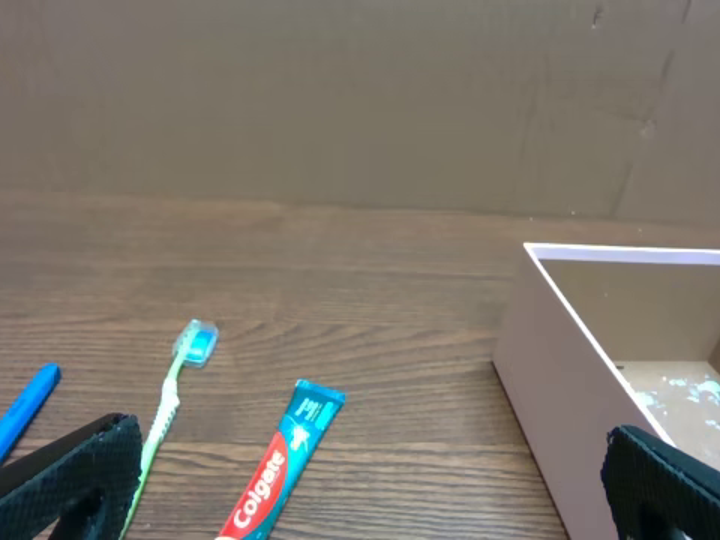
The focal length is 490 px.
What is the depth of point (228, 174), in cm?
59.2
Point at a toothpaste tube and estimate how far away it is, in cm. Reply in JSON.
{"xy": [317, 402], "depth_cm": 31.5}
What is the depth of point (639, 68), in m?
0.544
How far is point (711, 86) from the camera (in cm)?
55.9
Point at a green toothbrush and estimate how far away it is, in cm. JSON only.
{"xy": [197, 339], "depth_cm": 35.8}
